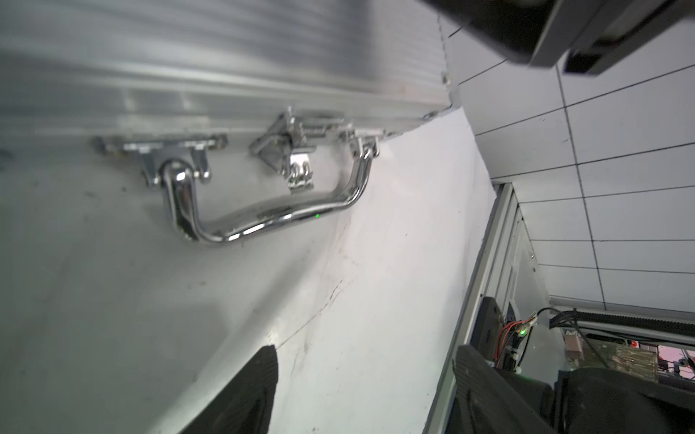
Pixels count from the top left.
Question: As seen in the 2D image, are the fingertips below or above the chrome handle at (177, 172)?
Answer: below

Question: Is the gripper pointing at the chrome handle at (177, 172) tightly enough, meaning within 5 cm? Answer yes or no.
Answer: no

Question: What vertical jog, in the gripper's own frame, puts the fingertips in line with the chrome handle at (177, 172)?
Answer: 64 mm up

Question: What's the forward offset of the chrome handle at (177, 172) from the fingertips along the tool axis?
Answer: 17 mm

